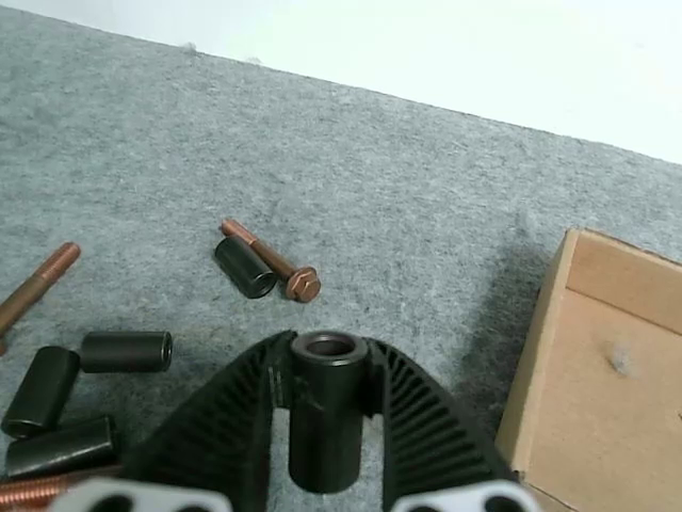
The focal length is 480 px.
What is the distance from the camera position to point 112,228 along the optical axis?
0.881 feet

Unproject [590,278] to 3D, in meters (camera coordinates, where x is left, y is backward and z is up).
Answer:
(-0.133, -0.270, -0.012)

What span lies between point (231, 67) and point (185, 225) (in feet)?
0.692

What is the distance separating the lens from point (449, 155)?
372mm

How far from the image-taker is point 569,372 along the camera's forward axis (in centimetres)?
24.0

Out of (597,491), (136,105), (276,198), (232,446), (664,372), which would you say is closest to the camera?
(232,446)

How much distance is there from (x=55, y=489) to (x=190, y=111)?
0.914ft

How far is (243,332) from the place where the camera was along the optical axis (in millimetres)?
231

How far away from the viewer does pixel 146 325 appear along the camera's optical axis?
227 mm

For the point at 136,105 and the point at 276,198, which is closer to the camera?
the point at 276,198

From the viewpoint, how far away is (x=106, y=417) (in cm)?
18.2

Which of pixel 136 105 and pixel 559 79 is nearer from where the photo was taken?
pixel 136 105

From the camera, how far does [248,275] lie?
24.0 cm

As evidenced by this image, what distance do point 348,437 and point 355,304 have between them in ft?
0.446

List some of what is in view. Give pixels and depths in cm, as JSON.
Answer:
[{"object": "upright black sleeve", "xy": [323, 411], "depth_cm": 11.4}, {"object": "box wall", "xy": [544, 352], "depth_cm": 19.6}]

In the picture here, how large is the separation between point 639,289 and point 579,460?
0.346ft

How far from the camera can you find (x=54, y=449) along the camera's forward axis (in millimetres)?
170

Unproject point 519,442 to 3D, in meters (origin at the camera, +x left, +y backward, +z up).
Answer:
(-0.057, -0.165, -0.064)
